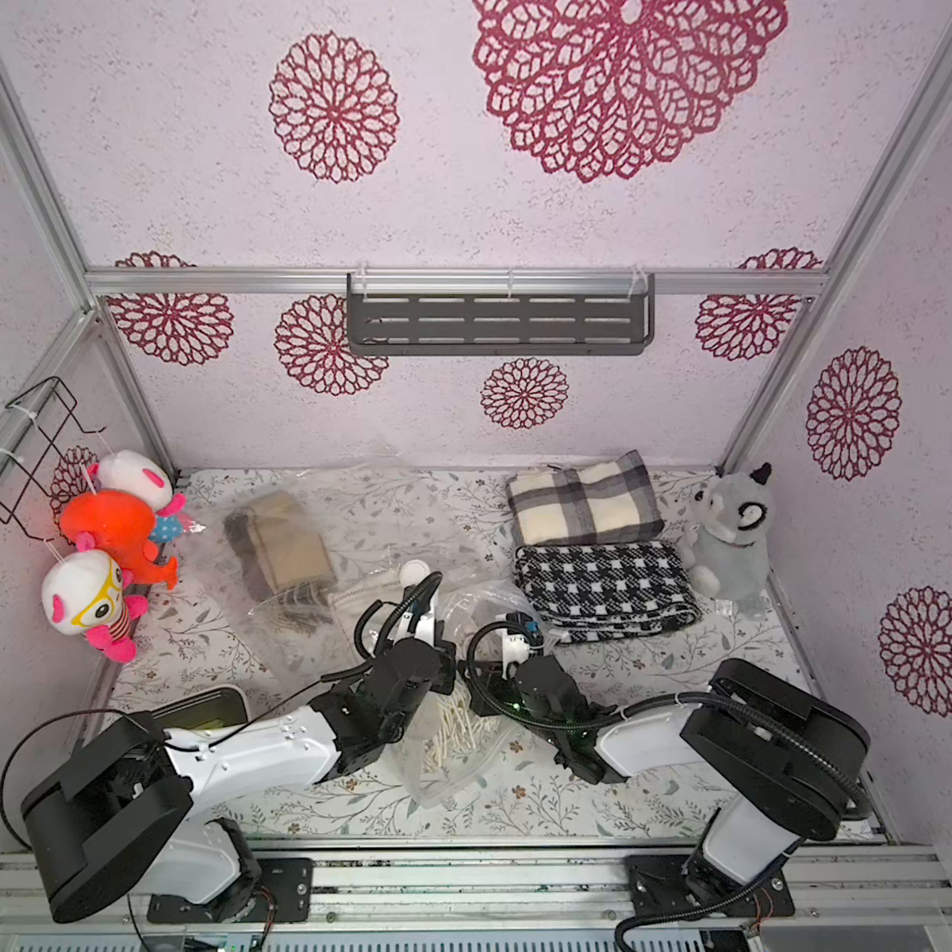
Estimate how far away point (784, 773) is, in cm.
46.3
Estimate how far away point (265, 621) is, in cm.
99.8
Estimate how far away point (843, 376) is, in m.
0.955
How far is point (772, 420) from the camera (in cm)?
114.0
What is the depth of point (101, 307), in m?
0.966
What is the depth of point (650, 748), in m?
0.602
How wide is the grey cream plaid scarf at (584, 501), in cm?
17.4
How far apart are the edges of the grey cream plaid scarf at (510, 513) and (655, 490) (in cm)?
27.2
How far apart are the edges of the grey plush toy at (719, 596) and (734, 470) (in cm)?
22.0
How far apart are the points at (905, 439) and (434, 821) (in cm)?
85.4
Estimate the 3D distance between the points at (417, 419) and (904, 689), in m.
0.899
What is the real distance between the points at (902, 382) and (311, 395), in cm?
94.9
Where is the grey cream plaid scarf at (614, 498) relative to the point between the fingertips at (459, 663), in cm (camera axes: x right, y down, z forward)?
30.0, -26.1, 19.9
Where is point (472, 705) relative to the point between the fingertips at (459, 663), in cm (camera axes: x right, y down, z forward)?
1.2, 3.7, -8.9
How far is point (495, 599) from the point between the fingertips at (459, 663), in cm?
14.3
